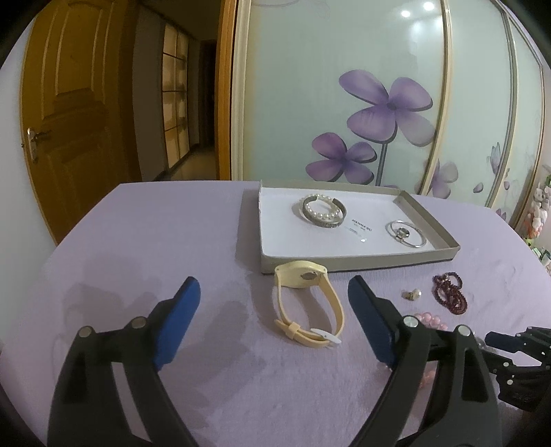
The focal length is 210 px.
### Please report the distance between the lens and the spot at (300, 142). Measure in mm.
Approx. 690 mm.

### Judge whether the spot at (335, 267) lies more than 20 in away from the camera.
No.

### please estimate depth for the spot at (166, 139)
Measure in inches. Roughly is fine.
Approx. 87 in.

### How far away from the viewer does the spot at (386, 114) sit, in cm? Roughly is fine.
Approx. 62 cm.

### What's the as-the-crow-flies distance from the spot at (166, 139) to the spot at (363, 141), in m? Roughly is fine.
Approx. 2.36 m.

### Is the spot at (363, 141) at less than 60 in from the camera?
Yes.

